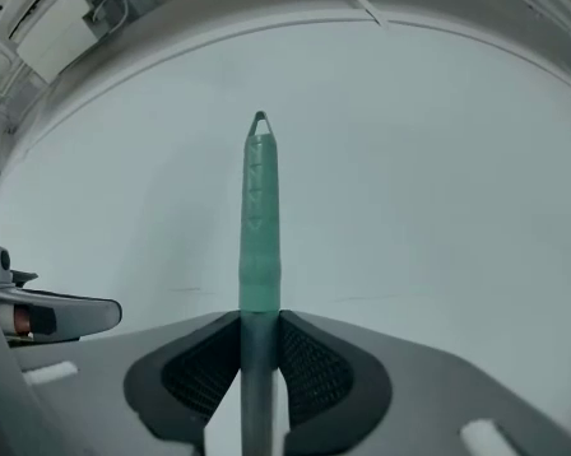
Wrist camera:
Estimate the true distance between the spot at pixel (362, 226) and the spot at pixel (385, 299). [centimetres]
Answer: about 13.0 centimetres
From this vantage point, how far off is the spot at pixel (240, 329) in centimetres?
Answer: about 9.3 centimetres
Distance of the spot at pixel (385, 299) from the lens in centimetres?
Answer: about 29.4 centimetres
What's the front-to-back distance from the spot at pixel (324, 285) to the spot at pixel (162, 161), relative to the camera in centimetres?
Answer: about 11.2 centimetres
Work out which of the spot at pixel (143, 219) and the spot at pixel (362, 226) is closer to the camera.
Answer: the spot at pixel (362, 226)
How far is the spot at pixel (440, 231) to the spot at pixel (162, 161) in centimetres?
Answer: about 63.9 centimetres
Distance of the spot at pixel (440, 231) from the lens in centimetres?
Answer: about 30.8 centimetres
